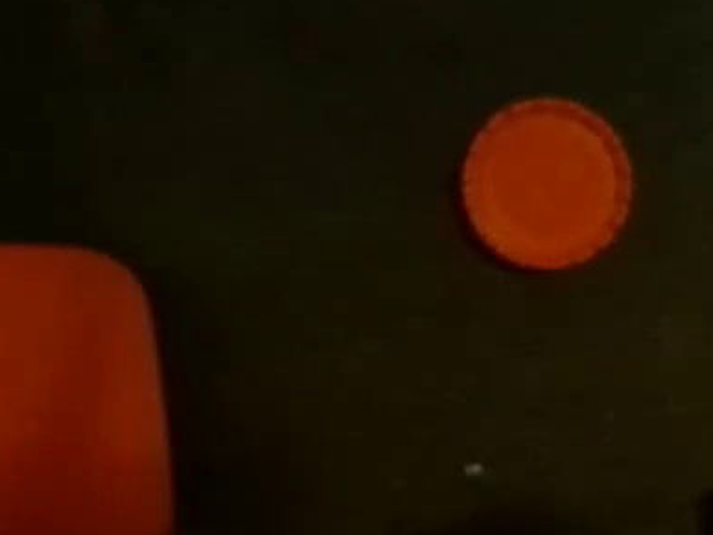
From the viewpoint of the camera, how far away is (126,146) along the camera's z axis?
0.270 m

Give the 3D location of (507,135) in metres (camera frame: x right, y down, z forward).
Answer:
(0.028, -0.025, 0.258)

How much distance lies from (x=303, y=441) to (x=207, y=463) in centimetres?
1.9

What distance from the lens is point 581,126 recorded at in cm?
25.6

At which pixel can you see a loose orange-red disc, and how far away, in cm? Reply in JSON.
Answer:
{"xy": [548, 183], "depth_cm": 25.8}

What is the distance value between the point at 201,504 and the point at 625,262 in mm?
97

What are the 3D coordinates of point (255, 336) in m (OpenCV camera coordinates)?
(-0.019, 0.014, 0.272)

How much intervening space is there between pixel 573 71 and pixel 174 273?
0.086 m

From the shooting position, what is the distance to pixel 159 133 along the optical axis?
0.882ft

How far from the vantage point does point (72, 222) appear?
27.4 cm

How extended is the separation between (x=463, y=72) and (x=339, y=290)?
4.8 centimetres

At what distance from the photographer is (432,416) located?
0.887 ft

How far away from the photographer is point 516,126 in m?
0.257

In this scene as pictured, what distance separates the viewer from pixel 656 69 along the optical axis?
255mm

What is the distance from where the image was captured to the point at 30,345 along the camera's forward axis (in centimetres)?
27.2
